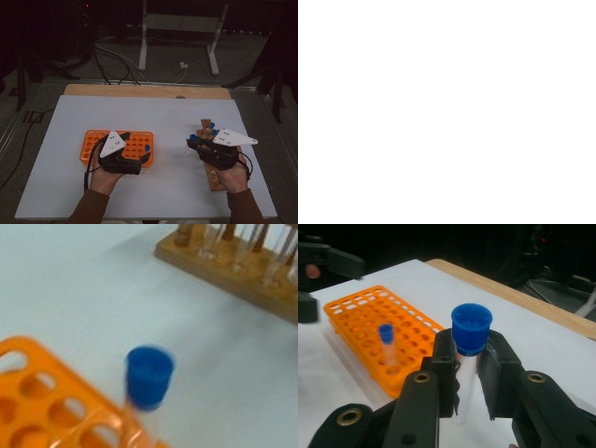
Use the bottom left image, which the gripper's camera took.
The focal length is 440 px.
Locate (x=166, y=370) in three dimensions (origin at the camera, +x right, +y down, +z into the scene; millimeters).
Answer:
(6, 11, 148)

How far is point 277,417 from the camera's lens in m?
0.289

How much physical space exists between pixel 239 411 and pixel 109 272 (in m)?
0.165

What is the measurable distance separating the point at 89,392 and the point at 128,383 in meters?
0.078

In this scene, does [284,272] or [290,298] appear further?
[284,272]

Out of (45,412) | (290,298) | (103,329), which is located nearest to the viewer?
(45,412)

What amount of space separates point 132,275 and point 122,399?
0.136 m

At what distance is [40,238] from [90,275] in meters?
0.073

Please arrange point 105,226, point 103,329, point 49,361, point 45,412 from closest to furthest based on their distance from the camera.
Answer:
point 45,412 < point 49,361 < point 103,329 < point 105,226

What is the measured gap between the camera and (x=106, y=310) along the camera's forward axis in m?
0.343

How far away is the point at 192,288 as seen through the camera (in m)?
0.377

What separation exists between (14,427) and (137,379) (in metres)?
0.087

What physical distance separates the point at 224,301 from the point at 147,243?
0.104 metres

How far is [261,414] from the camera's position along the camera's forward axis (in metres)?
0.289

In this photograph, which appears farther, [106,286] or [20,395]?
[106,286]

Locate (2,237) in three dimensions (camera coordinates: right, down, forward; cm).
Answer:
(-14.1, -9.5, 40.2)

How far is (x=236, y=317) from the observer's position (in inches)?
13.99

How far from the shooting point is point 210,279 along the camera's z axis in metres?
0.382

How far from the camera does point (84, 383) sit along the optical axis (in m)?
0.226

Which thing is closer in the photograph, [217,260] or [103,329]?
[103,329]

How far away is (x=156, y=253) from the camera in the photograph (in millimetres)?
402

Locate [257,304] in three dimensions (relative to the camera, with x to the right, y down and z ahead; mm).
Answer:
(89, -27, 367)

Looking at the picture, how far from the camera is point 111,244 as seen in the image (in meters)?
0.411
